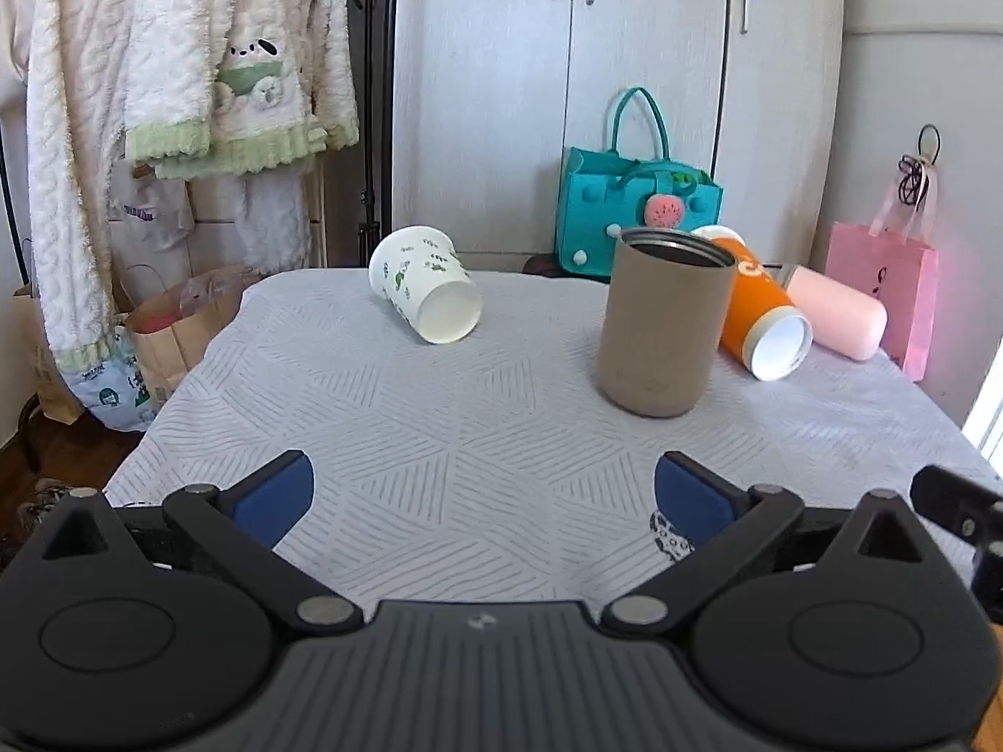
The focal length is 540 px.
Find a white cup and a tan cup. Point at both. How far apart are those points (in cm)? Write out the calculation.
White cup: pixel (426, 294), depth ≈ 36.7 cm
Tan cup: pixel (666, 323), depth ≈ 29.2 cm
Offset across the image ≈ 14.4 cm
Depth offset = 36.7 - 29.2 = 7.5 cm
Distance = √(offset across the image² + depth offset²) = √(14.4² + 7.5²) = 16.2 cm
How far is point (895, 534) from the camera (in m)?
0.068
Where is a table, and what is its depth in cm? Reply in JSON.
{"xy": [401, 448], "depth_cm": 28.5}
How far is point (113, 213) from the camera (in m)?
1.090
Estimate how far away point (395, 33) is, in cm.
91.4
